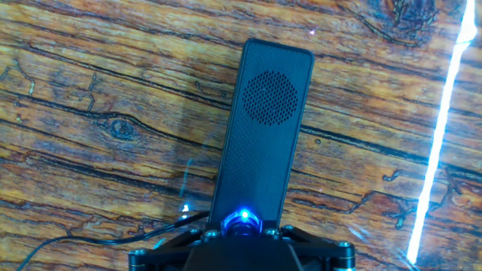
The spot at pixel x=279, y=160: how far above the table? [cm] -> Its height is 5.5 cm.
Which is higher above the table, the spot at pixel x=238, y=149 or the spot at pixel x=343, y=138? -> The spot at pixel x=238, y=149 is higher.
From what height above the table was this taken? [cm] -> It's 33.3 cm up.
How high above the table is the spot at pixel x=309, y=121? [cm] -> It's 0.0 cm up.
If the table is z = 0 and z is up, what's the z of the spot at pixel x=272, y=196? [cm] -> It's 5.4 cm up.
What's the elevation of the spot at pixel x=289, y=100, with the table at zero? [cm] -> Its height is 5.5 cm.
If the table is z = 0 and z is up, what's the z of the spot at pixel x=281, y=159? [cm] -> Its height is 5.5 cm.
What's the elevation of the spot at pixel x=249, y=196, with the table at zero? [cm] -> It's 5.5 cm up.
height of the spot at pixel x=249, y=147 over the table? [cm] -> Its height is 5.6 cm.
